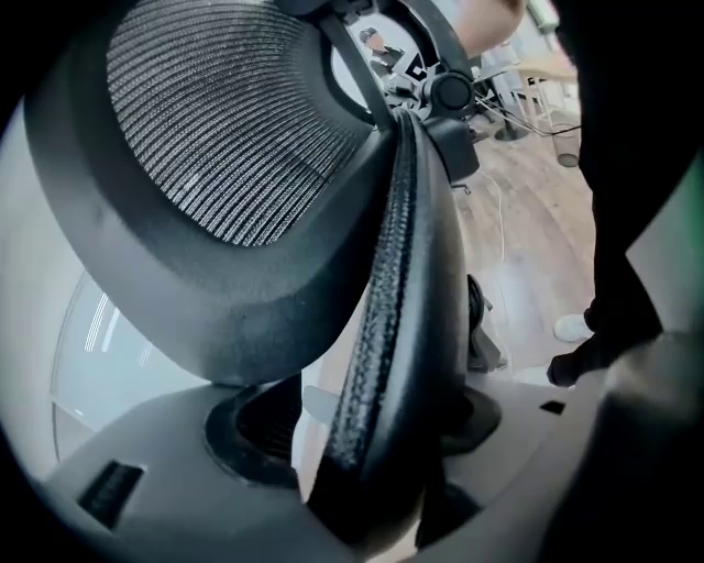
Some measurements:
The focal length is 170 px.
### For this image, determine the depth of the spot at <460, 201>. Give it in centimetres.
120.4 cm

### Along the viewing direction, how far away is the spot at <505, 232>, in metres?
0.814 m

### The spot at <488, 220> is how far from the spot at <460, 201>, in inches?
14.7 in

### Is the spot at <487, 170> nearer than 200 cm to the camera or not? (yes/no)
yes

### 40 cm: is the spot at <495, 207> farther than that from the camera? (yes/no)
yes

